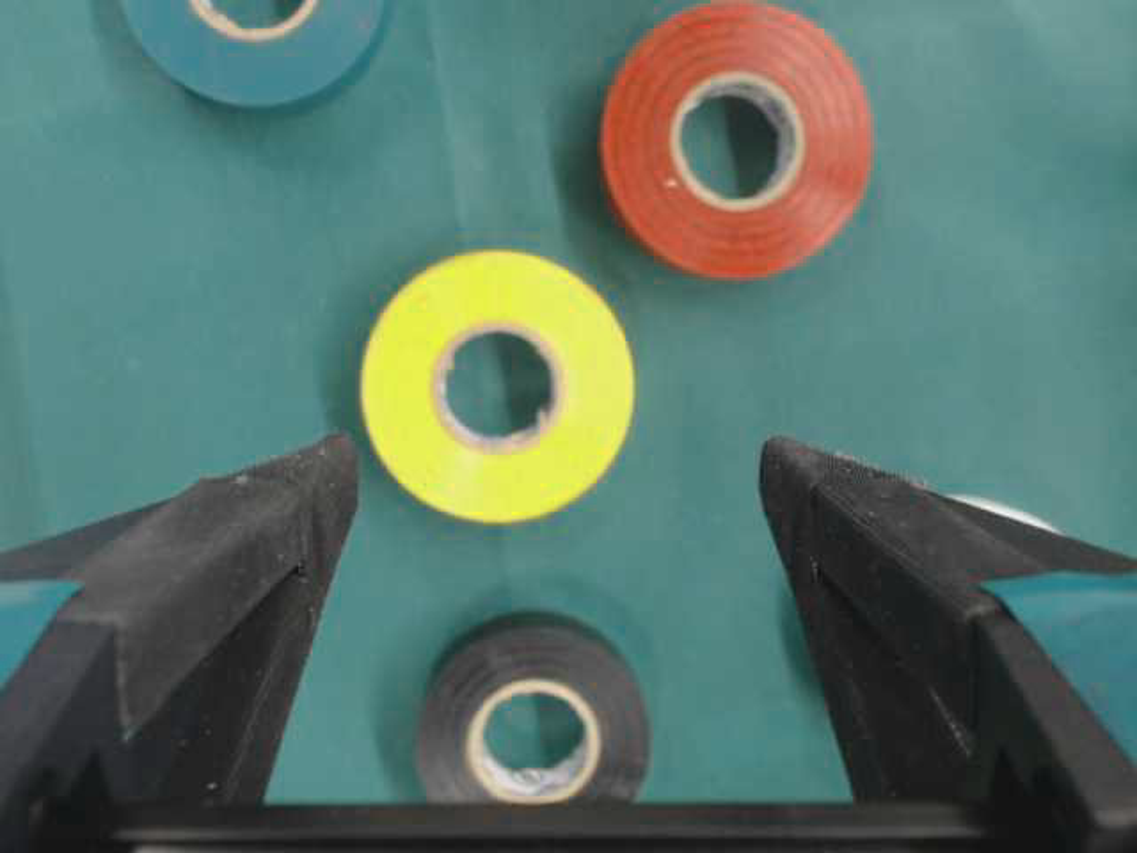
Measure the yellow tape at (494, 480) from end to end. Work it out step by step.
Actual span: about 7.6 cm
Endpoints: (361, 387), (633, 387)
Apparent span = 633 - 361 = 272 px
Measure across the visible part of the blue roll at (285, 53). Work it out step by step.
Actual span: about 5.8 cm
Endpoints: (150, 53), (365, 53)
Apparent span = 365 - 150 = 215 px
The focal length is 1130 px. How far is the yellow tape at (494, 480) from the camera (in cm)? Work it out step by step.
Distance from the camera = focal length * actual span / apparent span = 1130 * 7.6 / 272 = 31.6 cm
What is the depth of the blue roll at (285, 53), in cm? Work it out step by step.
Distance from the camera = focal length * actual span / apparent span = 1130 * 5.8 / 215 = 30.5 cm
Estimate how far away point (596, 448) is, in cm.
31.7
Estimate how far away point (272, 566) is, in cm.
12.2
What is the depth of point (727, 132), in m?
0.330
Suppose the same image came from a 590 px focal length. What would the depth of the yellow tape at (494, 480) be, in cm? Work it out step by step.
Distance from the camera = focal length * actual span / apparent span = 590 * 7.6 / 272 = 16.5 cm
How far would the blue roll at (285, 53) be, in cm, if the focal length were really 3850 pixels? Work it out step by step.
Distance from the camera = focal length * actual span / apparent span = 3850 * 5.8 / 215 = 103.9 cm
